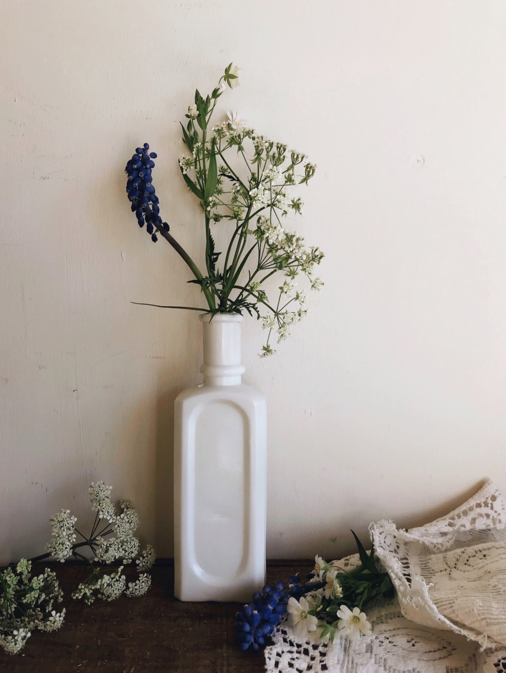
how far away is the recessed oval panel on bottle at x=221, y=488 from the white milk glass bottle at x=219, y=475
(Unit: centimeters) Just the number.
=> 0.7
What depth does the camera see the white milk glass bottle at x=219, y=475 at (centimeters)? Just the number.
=> 29.9
Need depth of the blue grape hyacinth flower at x=144, y=191 from the camera. (Unit: centimeters) Just the number.
=> 30.1
In the actual world, the surface at x=43, y=278 is how far from the blue grape hyacinth flower at x=144, y=191 (centimeters)? Just the number.
=> 7.9
